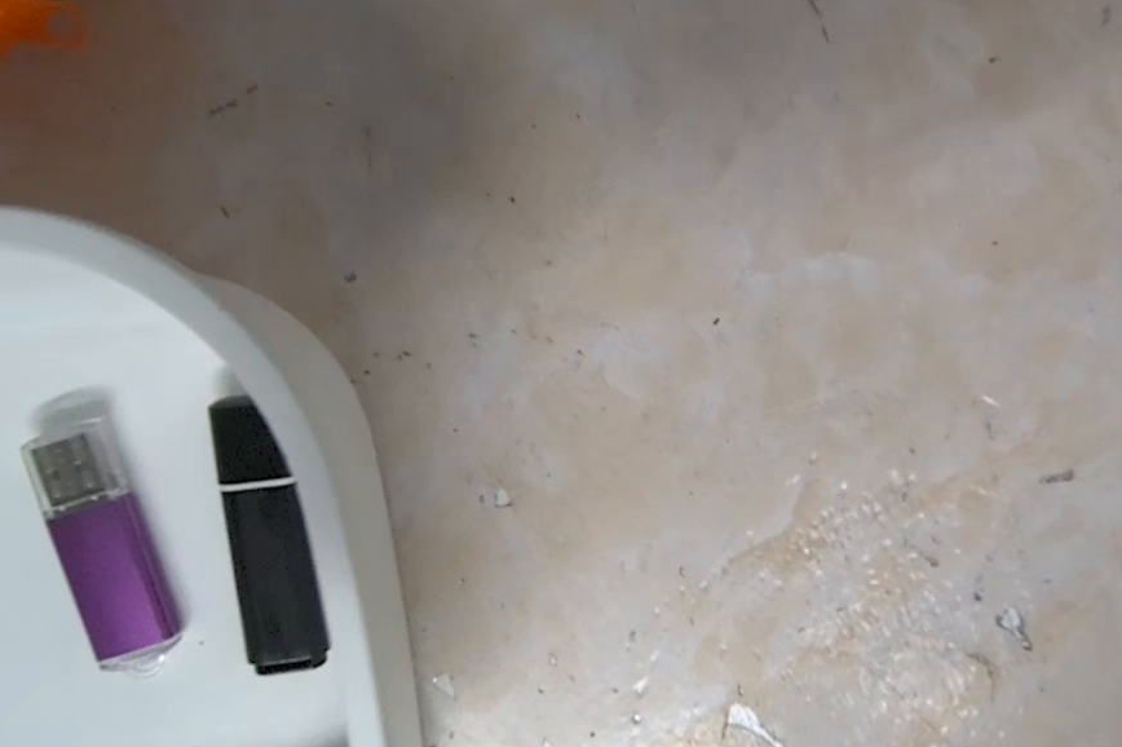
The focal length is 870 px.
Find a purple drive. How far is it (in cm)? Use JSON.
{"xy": [74, 460], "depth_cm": 18.7}
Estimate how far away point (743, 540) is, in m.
0.199
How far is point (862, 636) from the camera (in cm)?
20.3
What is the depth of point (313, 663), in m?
0.194
